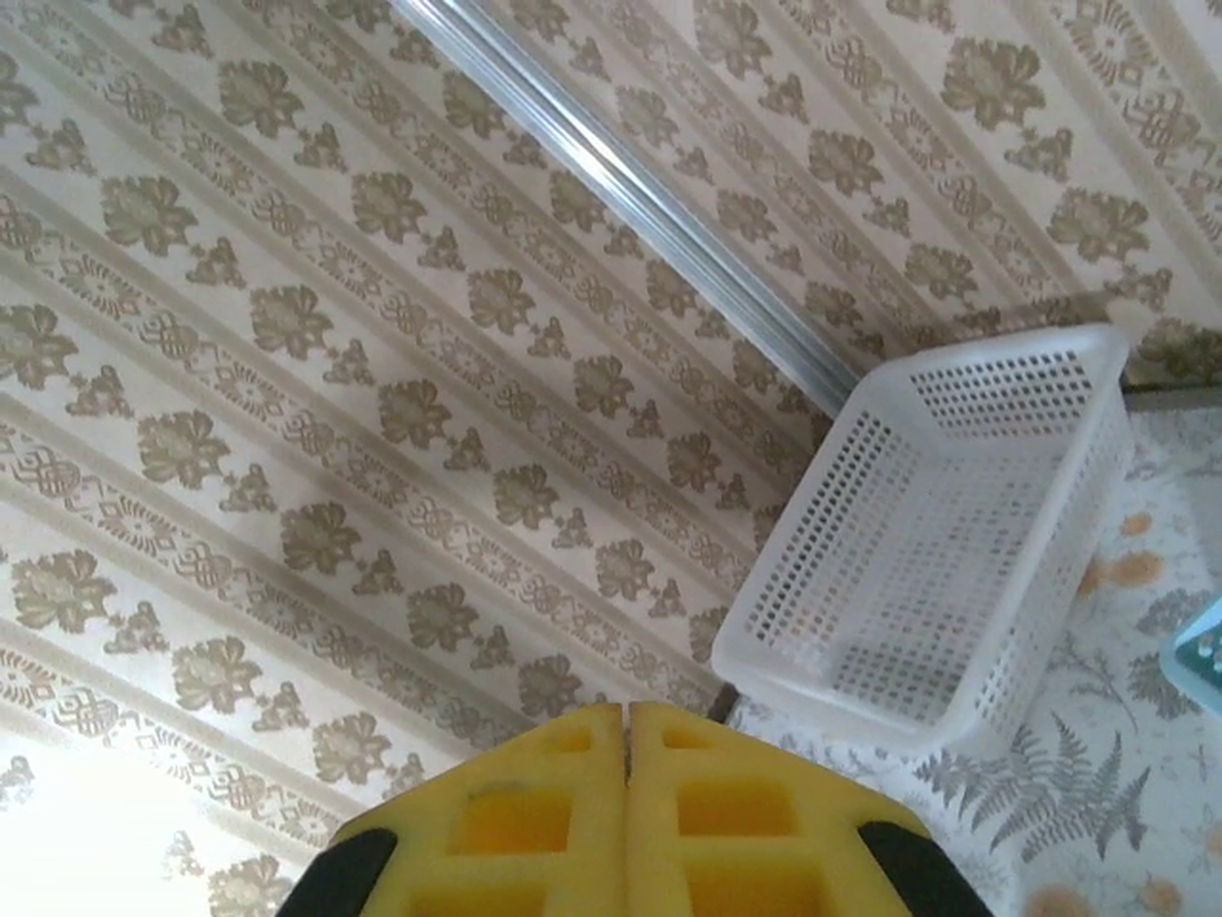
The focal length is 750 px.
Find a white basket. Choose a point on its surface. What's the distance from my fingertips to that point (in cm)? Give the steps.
Where the fingertips would meet: at (625, 742), depth ≈ 9.3 cm
White basket: at (898, 619), depth ≈ 65.2 cm
Ahead = object depth − fingertip depth = 65.2 − 9.3 = 55.9 cm
Right of the fingertips ≈ 24.6 cm
Down from the fingertips ≈ 10.6 cm
Total distance = √(ahead² + right² + down²) = √(55.9² + 24.6² + 10.6²) = 62.0 cm
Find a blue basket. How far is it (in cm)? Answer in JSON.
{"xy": [1190, 658], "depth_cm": 38.8}
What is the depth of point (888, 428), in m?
0.740
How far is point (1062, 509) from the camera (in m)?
0.481
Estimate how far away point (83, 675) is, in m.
0.591
